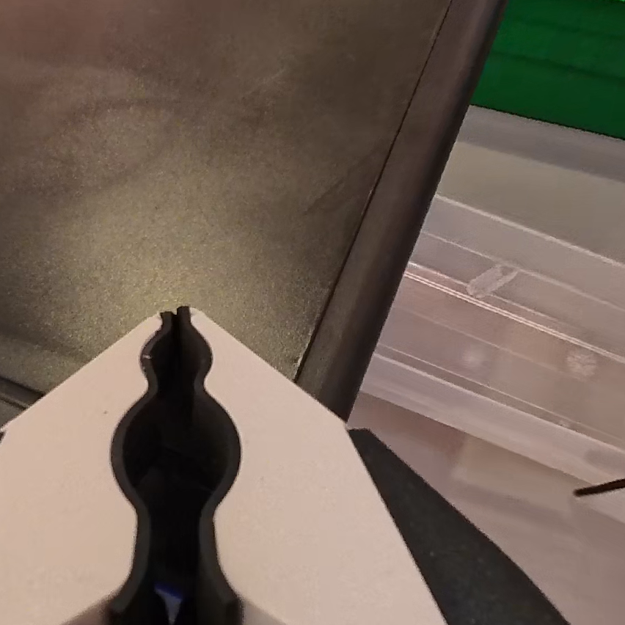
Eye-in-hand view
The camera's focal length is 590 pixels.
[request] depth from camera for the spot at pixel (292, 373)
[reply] ~14.6 centimeters
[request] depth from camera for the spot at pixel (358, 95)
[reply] ~17.7 centimeters
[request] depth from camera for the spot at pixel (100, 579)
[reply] ~6.5 centimeters
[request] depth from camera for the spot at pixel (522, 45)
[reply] ~38.7 centimeters
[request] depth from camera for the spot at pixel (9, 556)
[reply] ~6.5 centimeters
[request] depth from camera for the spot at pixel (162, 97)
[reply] ~17.6 centimeters
